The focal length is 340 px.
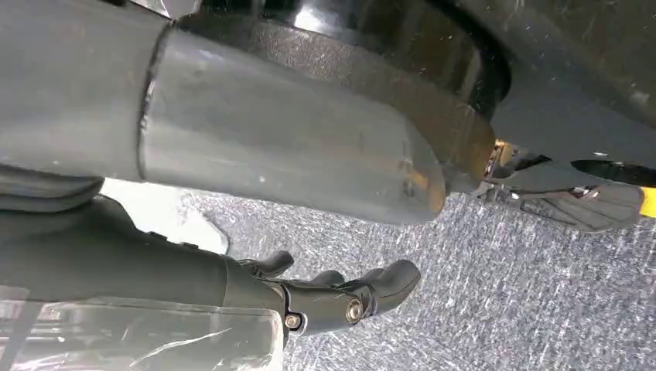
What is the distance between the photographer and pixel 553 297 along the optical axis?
37.7cm

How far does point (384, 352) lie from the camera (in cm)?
49.8

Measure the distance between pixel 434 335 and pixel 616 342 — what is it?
0.637ft

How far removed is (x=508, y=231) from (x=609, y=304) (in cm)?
11.8

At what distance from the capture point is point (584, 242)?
14.32 inches

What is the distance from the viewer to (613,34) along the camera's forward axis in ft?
0.270

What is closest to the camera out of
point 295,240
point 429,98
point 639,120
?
point 429,98

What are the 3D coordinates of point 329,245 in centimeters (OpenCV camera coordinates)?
(0.1, 10.0, 58.2)

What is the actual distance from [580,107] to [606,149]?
0.153 ft

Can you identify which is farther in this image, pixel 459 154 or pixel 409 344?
pixel 409 344

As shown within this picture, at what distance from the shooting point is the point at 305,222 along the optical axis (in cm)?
62.1

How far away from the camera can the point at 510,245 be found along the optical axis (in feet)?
1.339

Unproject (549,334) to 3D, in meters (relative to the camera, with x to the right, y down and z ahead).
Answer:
(0.251, 0.166, 0.375)

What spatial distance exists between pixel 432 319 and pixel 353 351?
0.489 ft

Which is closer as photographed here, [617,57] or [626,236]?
[617,57]

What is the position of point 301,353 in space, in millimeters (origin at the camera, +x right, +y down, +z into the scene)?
(-48, 297, 596)

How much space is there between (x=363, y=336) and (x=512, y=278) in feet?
0.790

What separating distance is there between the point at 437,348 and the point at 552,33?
0.464 metres

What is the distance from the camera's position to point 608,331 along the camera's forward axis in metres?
0.344

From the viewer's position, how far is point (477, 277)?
42.9 cm

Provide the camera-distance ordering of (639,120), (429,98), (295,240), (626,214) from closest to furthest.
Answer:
(429,98) < (639,120) < (626,214) < (295,240)

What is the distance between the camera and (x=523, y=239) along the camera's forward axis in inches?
15.75

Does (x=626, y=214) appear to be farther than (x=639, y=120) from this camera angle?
Yes
